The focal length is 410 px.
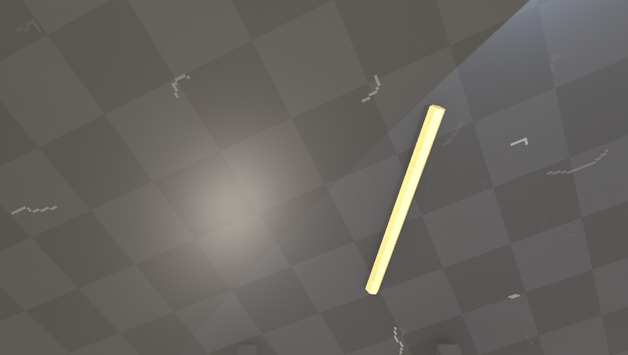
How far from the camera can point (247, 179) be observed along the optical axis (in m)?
0.117

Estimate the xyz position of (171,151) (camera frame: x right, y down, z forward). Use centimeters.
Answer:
(-4.0, -0.7, 11.3)

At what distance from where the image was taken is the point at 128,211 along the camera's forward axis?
0.398ft

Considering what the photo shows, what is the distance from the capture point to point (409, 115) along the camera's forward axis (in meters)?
0.110

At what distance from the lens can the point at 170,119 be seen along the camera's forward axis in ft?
0.359

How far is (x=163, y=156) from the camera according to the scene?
0.114 metres

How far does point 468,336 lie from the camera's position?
0.146 m

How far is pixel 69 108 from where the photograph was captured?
0.107 meters

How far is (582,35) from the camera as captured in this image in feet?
0.334

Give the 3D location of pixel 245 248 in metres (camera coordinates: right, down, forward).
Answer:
(-0.021, 0.022, 0.128)

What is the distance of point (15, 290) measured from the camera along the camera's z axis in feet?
0.438
